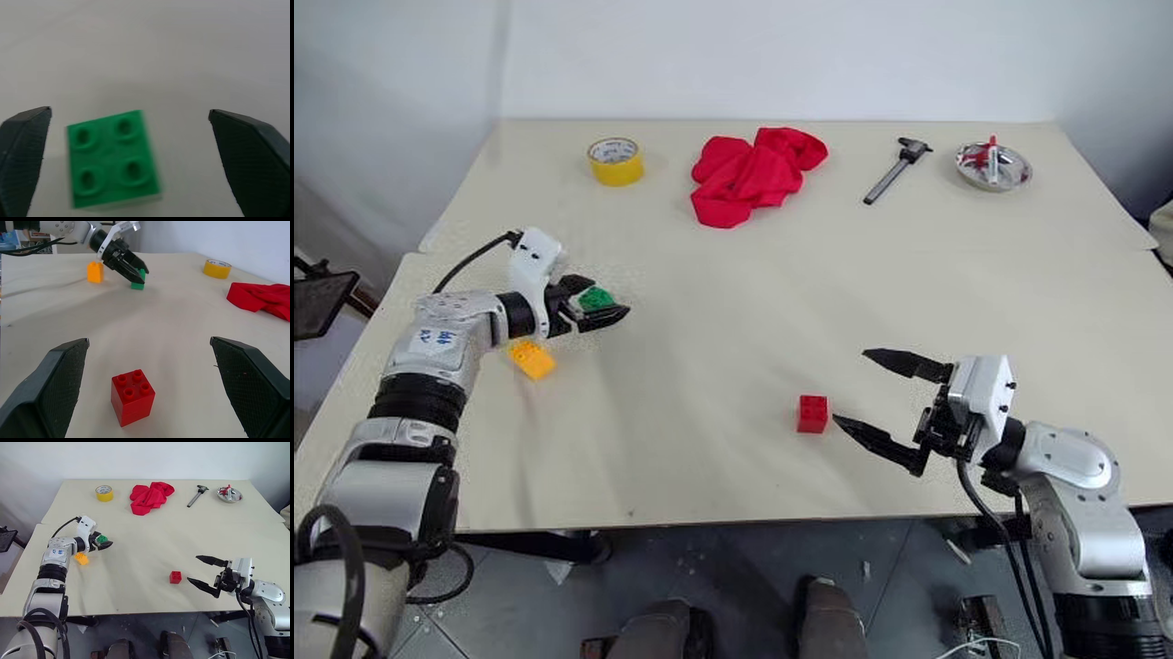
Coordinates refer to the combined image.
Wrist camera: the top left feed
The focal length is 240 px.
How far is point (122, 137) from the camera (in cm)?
9.9
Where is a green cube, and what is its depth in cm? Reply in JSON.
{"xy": [113, 158], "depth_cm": 9.4}
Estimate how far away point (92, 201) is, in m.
0.086
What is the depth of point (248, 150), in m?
0.073
